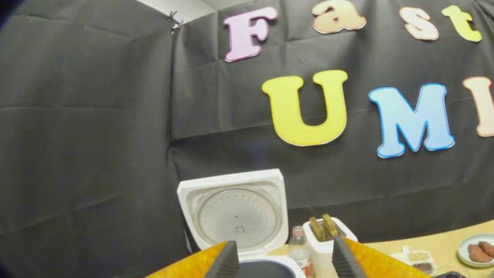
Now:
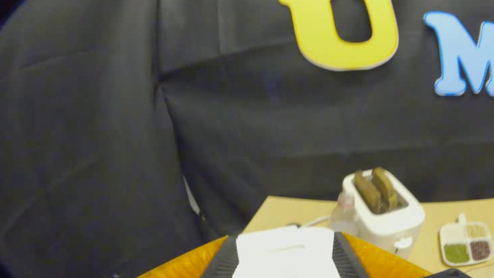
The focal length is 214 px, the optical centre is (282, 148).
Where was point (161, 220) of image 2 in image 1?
[159, 252]
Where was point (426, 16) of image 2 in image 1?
[371, 93]
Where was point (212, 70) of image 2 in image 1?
[213, 141]
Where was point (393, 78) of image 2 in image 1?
[345, 148]
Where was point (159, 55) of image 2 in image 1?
[171, 123]
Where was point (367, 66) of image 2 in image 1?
[323, 142]
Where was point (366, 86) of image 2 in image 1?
[325, 156]
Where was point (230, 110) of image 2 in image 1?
[224, 173]
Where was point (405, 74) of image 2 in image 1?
[354, 144]
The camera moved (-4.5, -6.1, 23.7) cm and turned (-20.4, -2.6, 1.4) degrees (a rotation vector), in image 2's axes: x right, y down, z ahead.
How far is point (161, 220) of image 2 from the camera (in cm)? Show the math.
Match in image 1: (159, 252)
Lens distortion: too large to triangulate
Depth by eye ≈ 70.7 cm
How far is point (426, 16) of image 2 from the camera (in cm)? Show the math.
Match in image 1: (371, 93)
Lens distortion: too large to triangulate
Depth by eye ≈ 39.3 cm
